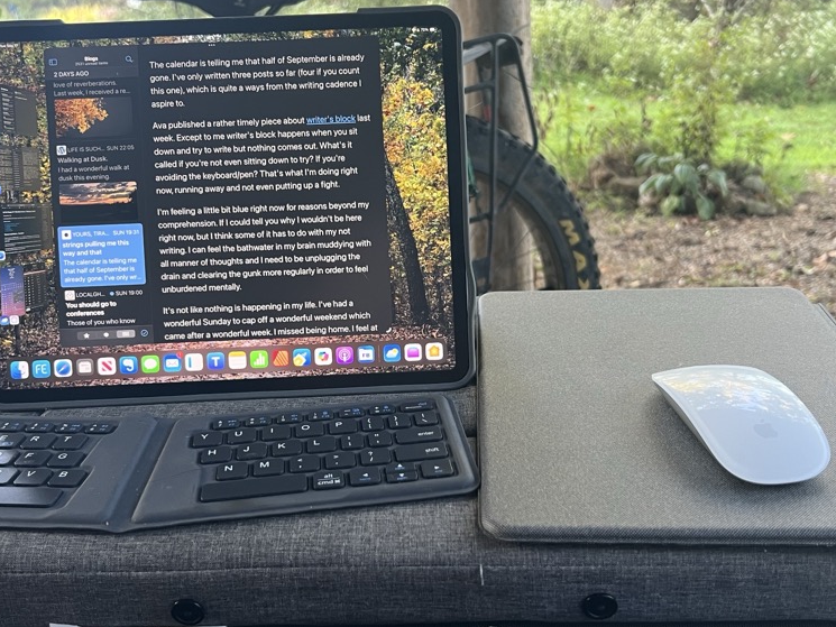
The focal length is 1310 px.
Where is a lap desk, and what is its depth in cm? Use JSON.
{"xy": [452, 574], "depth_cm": 60.1}
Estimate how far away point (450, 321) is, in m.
0.757
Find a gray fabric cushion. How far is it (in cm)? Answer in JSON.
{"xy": [349, 571], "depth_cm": 60.3}
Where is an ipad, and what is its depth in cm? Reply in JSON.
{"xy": [217, 206], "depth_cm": 75.1}
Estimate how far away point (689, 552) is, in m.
0.592
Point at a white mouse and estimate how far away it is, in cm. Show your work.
Pixel: (747, 422)
Endpoints: (662, 371), (824, 467)
Size in pixels = √((824 − 662)² + (467 − 371)²) = 188 px
Physical size ≈ 9.2 cm
Depth = focal length × physical size ÷ size in pixels = 1310 × 9.2 ÷ 188 = 64.1 cm
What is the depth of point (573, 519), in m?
0.598
